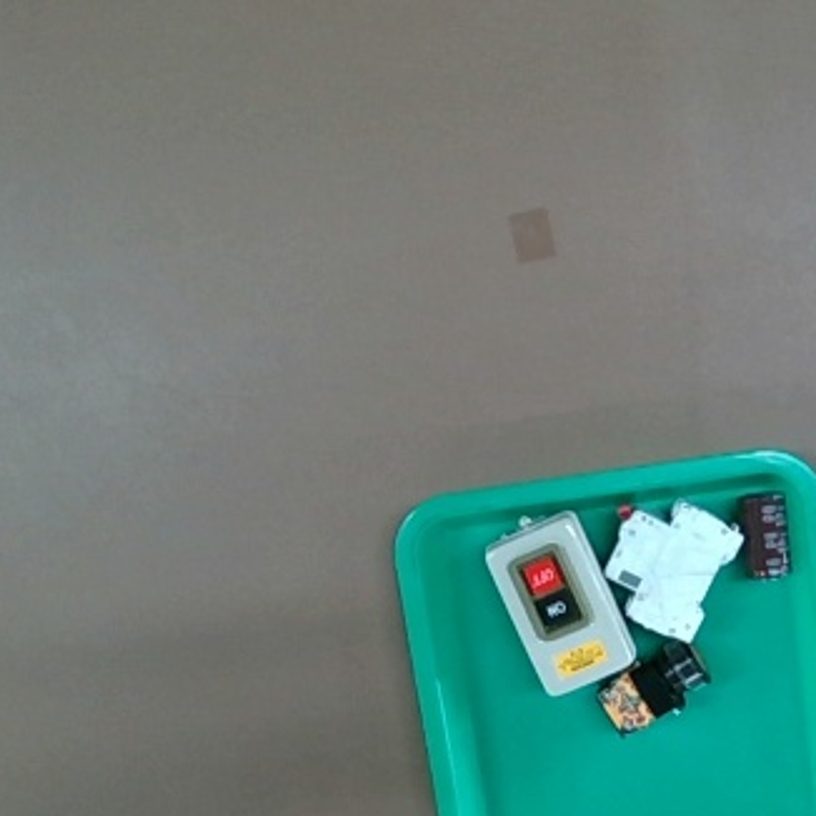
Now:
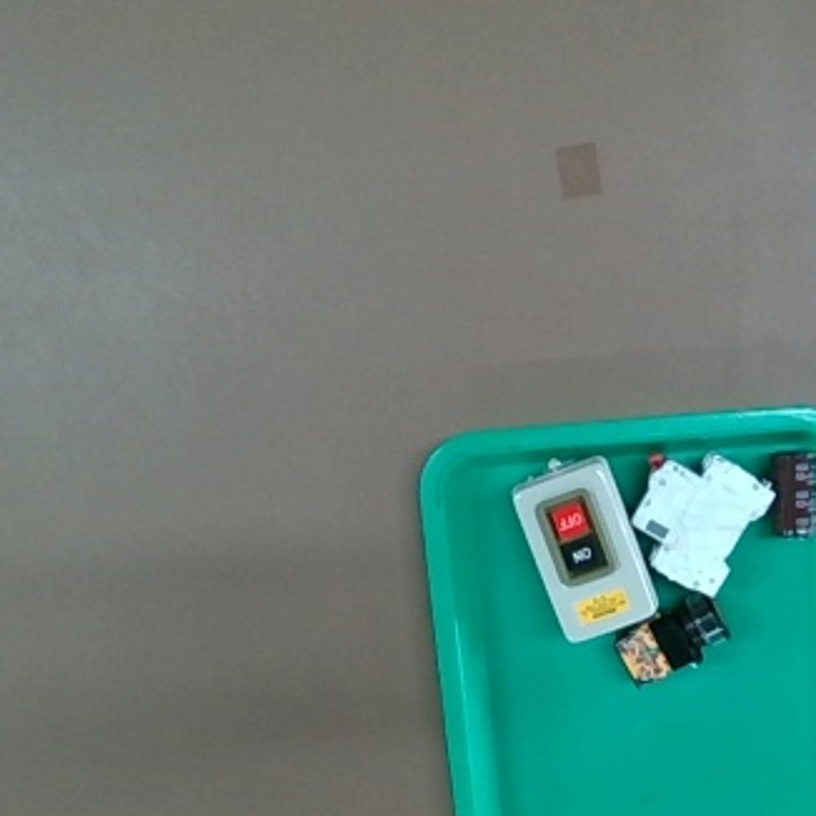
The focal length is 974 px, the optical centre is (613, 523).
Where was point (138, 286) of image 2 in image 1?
[113, 374]
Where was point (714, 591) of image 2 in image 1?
[691, 637]
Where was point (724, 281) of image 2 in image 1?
[680, 332]
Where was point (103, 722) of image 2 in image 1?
[98, 803]
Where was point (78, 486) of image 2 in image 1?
[63, 571]
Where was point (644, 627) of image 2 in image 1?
[624, 676]
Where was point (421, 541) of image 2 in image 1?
[401, 605]
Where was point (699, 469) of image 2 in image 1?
[667, 517]
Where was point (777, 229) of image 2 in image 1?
[728, 278]
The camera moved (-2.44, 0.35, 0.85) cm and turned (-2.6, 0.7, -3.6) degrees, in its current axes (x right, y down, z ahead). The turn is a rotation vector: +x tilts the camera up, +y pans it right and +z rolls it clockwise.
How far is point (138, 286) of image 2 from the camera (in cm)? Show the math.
Same point in image 1: (113, 374)
Lens distortion: small
With the camera's turn undone = (113, 374) rotated by (2.6, -0.7, 3.6) degrees = (105, 295)
Parallax in x = 105 - 138 = -33 px
Pixels from centre = 105 - 613 = -508 px
Depth = (focal length × move right - pixels from centre × move ahead) / parallax = (974 × (-2.44) - (-508) × 0.85) / (-33) = (-2376.56 - (-431.8)) / (-33) = -1944.76 / (-33) = 58.9 cm
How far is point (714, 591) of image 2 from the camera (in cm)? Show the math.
Same point in image 1: (691, 637)
Lens distortion: small
With the camera's turn undone = (691, 637) rotated by (2.6, -0.7, 3.6) degrees = (673, 597)
Parallax in x = 673 - 714 = -41 px
Pixels from centre = 673 - 613 = 60 px
Depth = (focal length × move right - pixels from centre × move ahead) / parallax = (974 × (-2.44) - 60 × 0.85) / (-41) = (-2376.56 - 51) / (-41) = -2427.56 / (-41) = 59.2 cm
